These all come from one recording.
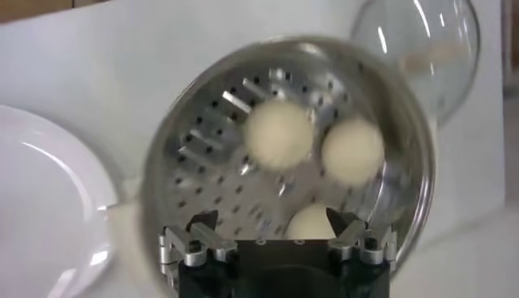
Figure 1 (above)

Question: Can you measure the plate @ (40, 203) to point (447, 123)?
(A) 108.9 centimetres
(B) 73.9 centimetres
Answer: (B)

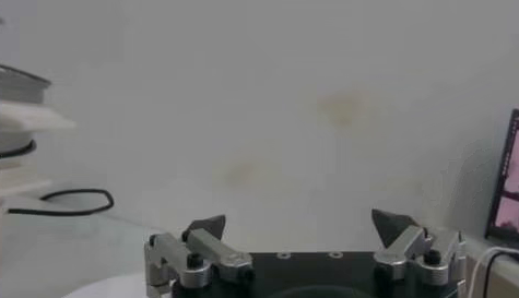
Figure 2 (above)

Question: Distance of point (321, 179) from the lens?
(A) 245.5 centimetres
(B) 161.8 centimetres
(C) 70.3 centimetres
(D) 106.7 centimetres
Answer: (C)

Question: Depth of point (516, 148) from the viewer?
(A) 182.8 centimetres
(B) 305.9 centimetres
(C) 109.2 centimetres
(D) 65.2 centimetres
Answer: (D)

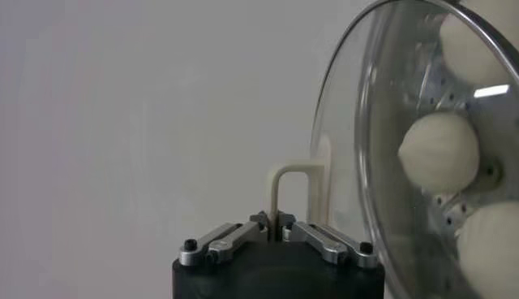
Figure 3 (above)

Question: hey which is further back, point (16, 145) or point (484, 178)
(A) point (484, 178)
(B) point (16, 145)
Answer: (B)

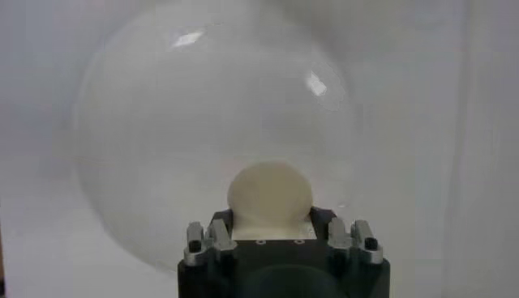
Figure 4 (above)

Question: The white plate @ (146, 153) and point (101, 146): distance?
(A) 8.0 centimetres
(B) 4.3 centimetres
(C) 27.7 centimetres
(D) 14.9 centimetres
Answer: (B)

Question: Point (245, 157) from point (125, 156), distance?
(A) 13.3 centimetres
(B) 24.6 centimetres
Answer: (A)

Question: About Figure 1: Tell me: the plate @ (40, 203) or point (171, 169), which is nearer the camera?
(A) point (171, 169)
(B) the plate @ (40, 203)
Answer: (A)

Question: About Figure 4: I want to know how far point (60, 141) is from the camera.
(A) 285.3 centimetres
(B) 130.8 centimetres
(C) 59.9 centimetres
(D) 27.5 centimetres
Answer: (D)

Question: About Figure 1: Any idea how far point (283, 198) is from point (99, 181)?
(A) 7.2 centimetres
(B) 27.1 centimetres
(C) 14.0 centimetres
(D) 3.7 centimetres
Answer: (B)

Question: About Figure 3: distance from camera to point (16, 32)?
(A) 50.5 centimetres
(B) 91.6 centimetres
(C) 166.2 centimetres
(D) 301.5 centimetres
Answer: (A)

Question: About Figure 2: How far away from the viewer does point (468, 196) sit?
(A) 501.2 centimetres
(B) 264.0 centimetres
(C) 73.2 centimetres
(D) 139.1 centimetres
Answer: (C)

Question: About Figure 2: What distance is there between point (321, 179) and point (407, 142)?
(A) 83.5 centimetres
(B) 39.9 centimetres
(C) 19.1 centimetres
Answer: (C)

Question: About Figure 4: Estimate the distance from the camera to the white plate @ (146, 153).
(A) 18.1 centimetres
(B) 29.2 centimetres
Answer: (B)

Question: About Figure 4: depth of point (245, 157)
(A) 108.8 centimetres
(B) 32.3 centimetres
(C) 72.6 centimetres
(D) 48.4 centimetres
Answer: (B)

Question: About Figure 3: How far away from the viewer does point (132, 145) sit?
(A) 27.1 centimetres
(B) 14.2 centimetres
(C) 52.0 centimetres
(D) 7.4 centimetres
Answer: (C)

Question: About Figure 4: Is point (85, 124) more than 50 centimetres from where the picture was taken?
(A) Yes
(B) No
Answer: (B)

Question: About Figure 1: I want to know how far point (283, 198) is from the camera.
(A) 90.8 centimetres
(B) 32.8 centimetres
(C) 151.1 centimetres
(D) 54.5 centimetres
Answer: (B)

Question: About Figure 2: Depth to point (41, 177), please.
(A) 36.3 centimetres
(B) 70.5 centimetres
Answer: (A)

